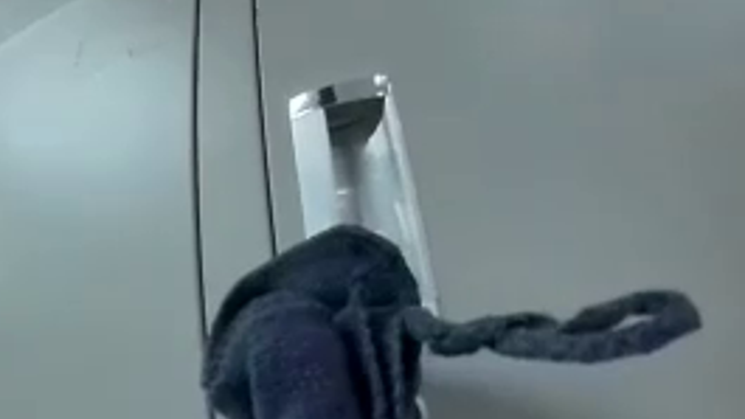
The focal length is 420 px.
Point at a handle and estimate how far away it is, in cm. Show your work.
Position in the image: (350, 156)
Endpoints: (303, 213), (413, 189)
Size in the image = √((413 - 303)² + (213 - 189)²) = 113 px
Physical size ≈ 4.2 cm
Distance = focal length · physical size / size in the image = 420 · 4.2 / 113 = 15.6 cm
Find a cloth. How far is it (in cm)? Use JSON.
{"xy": [313, 355], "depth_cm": 9.4}
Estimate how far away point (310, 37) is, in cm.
17.7
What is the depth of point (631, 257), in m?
0.132
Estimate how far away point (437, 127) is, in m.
0.155
